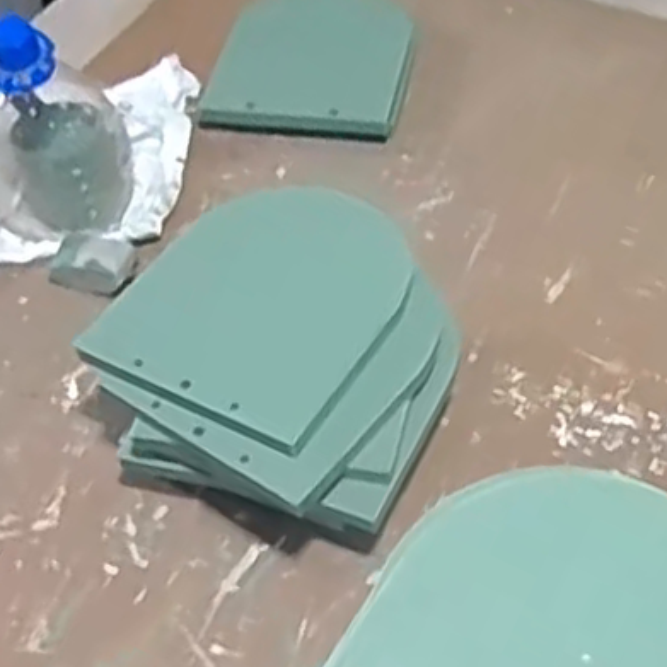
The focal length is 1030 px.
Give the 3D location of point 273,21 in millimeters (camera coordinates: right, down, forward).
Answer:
(-44, -246, 871)

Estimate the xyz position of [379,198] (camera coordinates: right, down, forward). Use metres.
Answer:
(0.036, -0.098, 0.783)

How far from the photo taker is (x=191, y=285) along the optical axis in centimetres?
61.8

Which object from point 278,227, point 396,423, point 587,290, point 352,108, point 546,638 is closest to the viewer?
point 546,638

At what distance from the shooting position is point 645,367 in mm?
658

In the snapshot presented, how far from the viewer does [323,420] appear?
0.555 meters

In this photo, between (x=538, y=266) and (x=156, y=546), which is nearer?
(x=156, y=546)

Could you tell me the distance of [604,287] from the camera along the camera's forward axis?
70.9 cm

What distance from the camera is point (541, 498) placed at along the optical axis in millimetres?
375

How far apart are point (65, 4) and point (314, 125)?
0.337 metres

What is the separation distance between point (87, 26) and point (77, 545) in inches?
22.60

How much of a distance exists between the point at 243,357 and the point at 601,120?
0.388 metres

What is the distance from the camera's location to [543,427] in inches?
24.95

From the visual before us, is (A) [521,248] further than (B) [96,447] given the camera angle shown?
Yes

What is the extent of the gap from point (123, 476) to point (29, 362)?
0.429ft

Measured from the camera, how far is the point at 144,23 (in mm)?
1005

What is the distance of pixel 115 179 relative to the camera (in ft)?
2.596

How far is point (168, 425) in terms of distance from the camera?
1.903ft

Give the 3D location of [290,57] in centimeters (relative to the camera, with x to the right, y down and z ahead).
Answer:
(-3.1, -21.5, 85.7)

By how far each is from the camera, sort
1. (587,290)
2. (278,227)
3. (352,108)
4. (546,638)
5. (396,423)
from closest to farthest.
(546,638) < (396,423) < (278,227) < (587,290) < (352,108)

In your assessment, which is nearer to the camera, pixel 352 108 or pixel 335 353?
pixel 335 353

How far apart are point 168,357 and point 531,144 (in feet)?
1.179

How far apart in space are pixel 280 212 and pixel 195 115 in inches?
9.49
